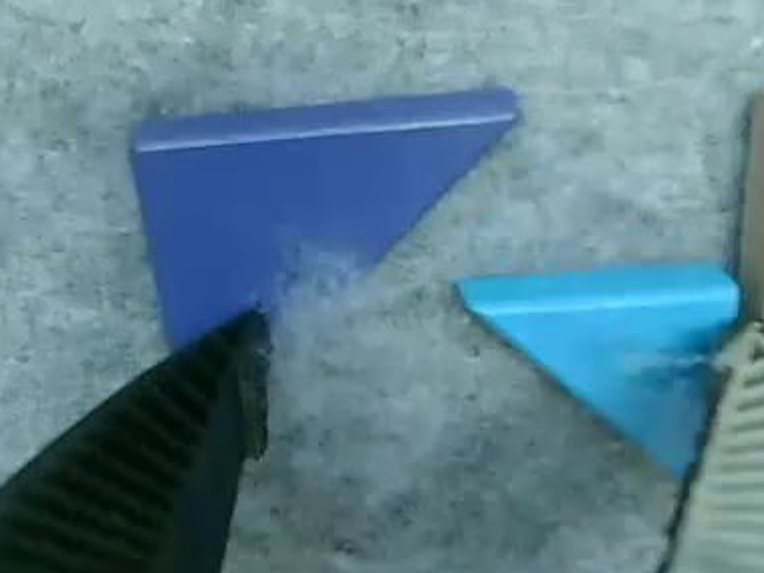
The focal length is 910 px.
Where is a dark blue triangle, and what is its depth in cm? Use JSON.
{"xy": [281, 192], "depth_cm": 11.6}
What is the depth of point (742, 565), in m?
0.076
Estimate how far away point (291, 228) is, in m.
0.118
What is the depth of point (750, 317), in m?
0.118
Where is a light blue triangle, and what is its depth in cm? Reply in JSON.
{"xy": [615, 335], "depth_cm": 11.7}
